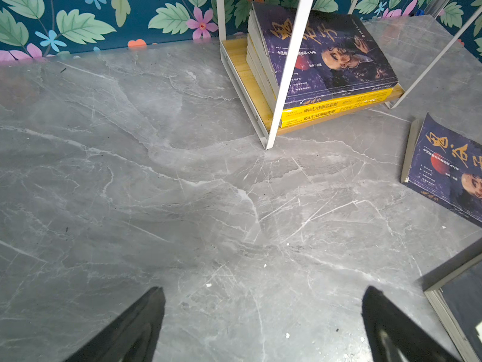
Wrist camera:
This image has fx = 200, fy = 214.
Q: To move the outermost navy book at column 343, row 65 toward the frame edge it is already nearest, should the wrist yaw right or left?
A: Left
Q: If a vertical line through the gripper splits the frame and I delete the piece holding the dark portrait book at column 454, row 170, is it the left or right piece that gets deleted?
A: Right
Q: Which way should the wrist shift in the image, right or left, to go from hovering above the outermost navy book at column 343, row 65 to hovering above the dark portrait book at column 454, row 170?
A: Right
